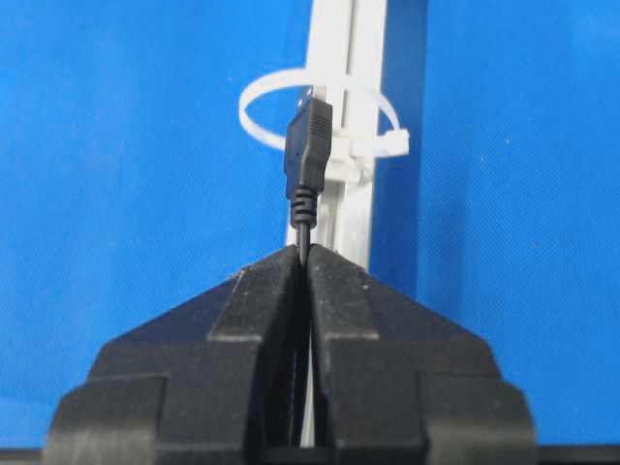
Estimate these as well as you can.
The actual distance between the spot at pixel (224, 306) and the spot at pixel (260, 247) is close to fourteen centimetres.
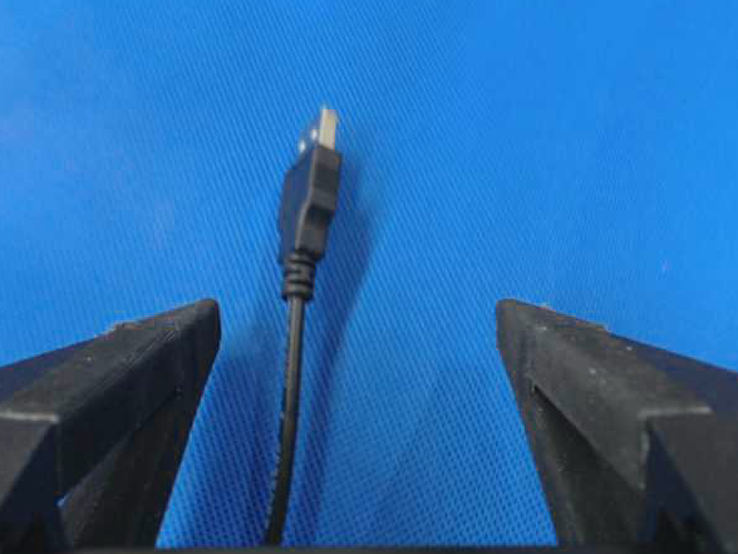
The actual distance between the spot at pixel (399, 180) and the spot at pixel (680, 489) is close to eleven centimetres.
